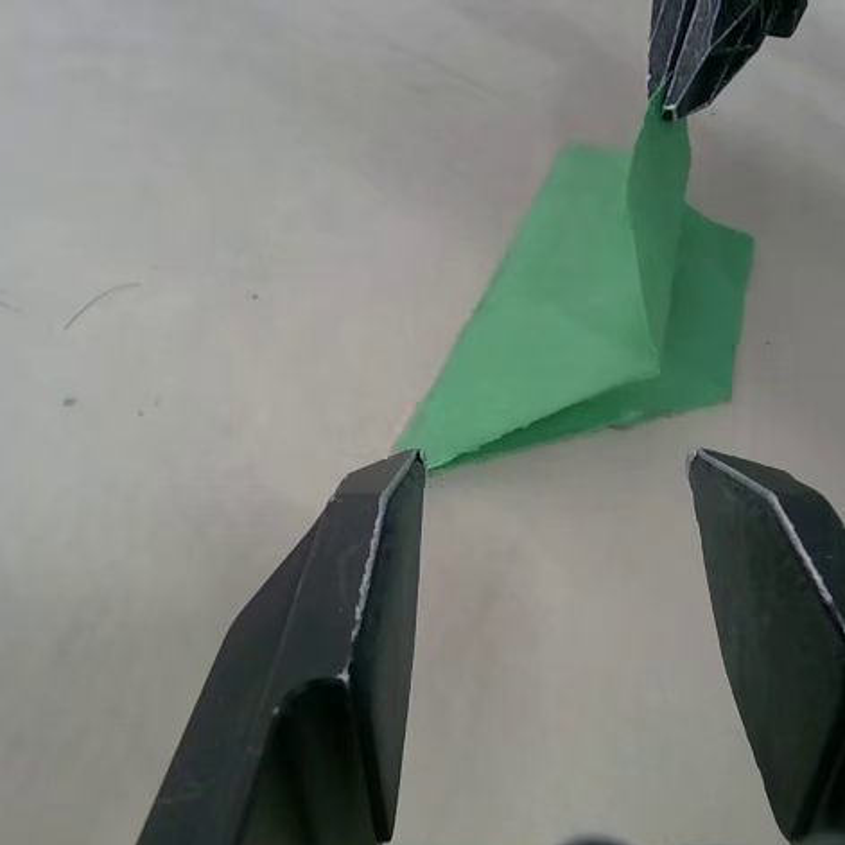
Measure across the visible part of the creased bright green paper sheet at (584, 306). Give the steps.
Physical size ≈ 7.2 cm
Endpoints: (502, 260), (730, 388)
Size in the image = √((730 − 502)² + (388 − 260)²) = 261 px
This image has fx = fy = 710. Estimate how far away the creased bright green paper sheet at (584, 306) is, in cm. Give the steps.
Depth = focal length × physical size / size in the image = 710 × 7.2 / 261 = 19.6 cm
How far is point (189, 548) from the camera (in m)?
0.13
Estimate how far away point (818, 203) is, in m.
0.27
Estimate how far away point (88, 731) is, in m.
0.11
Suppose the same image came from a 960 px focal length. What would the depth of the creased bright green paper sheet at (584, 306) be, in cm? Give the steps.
Depth = focal length × physical size / size in the image = 960 × 7.2 / 261 = 26.5 cm
